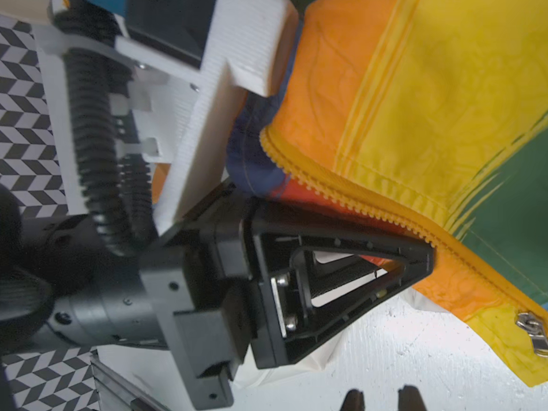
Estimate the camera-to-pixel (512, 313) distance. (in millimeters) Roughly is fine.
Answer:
110
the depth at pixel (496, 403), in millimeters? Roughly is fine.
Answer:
142
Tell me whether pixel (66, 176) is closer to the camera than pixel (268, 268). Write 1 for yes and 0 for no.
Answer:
0
